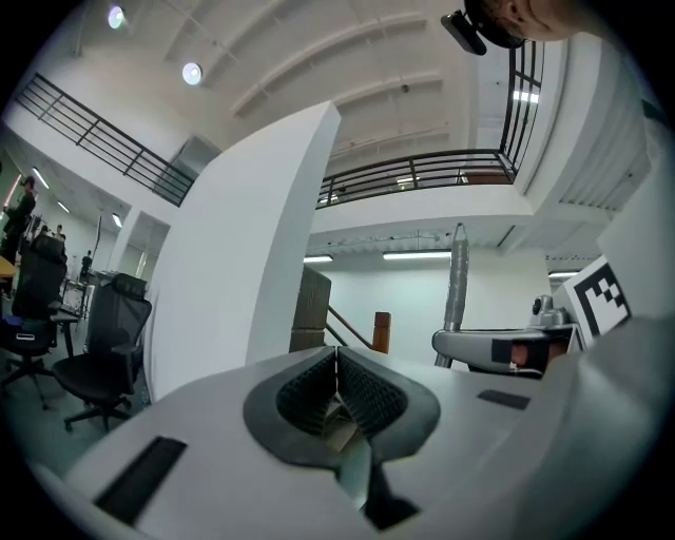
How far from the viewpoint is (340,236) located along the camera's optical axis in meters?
2.45

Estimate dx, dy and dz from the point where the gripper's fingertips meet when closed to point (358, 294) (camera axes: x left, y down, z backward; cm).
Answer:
(-45.5, 48.9, -305.3)

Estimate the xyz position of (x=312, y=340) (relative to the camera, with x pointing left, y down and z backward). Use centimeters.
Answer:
(6.0, 19.5, -40.6)

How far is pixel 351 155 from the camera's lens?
481.3 centimetres

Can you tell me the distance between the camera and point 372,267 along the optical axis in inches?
126.20

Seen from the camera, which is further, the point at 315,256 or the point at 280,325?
the point at 315,256

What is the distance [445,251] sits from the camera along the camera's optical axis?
6.725 feet

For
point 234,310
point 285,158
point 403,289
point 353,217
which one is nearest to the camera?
point 234,310

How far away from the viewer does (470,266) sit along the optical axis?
2.32 metres

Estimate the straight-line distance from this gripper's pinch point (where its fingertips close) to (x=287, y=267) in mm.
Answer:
258

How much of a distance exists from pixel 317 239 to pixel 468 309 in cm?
282.3

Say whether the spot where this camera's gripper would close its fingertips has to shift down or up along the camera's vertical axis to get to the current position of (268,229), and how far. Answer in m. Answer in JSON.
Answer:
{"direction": "up", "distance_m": 0.136}

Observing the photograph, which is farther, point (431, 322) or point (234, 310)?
point (431, 322)

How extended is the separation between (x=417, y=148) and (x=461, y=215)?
4.31 m

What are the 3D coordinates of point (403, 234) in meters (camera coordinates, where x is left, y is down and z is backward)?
(-1.114, -0.545, -2.449)

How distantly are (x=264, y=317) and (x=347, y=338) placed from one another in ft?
9.87

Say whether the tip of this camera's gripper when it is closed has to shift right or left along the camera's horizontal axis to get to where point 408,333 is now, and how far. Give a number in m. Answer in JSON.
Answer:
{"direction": "right", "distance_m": 1.266}

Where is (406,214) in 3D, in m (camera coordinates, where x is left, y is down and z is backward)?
(-0.874, -0.654, -1.796)

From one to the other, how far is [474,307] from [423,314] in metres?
0.88

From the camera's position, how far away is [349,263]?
3.50 m

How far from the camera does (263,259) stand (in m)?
0.29

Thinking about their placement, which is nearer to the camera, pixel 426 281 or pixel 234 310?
pixel 234 310

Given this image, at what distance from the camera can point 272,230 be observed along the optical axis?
312mm

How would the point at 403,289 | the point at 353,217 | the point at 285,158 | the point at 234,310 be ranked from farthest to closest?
the point at 403,289 → the point at 353,217 → the point at 285,158 → the point at 234,310

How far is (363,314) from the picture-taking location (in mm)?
2978

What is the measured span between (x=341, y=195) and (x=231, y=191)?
7.855 ft

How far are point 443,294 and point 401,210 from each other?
1680 millimetres
